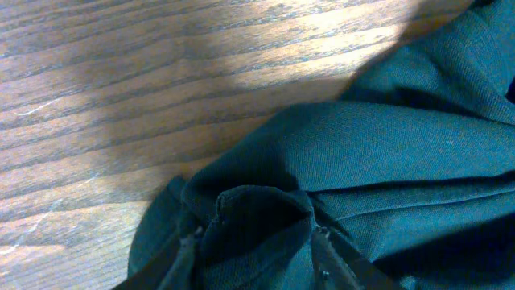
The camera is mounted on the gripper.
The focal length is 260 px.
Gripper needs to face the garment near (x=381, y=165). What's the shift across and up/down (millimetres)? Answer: right: 59, up: 9
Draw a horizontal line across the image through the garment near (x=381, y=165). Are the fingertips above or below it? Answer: below
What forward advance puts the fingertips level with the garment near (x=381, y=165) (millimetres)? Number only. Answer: 37
